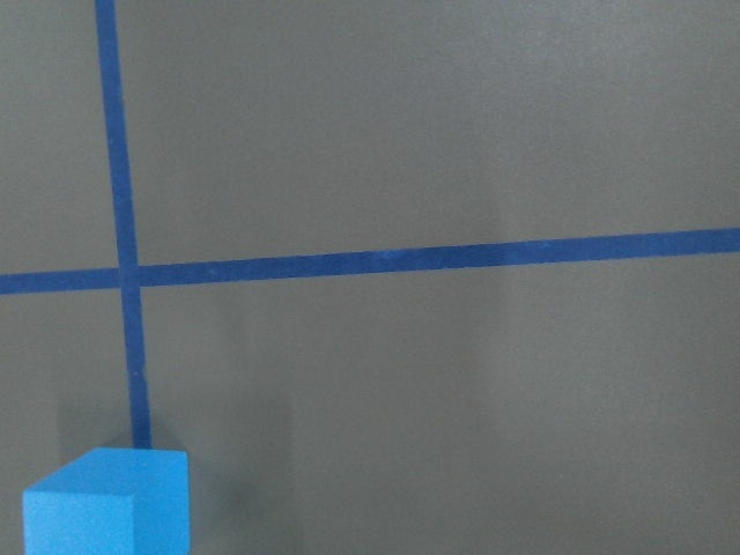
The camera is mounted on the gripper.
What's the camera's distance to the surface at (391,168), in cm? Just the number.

23.8

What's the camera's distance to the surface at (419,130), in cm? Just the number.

23.6

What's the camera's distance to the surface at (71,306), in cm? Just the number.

26.4

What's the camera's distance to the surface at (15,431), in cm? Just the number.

27.2

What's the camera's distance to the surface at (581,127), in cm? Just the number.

22.6

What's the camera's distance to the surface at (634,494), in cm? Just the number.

23.2

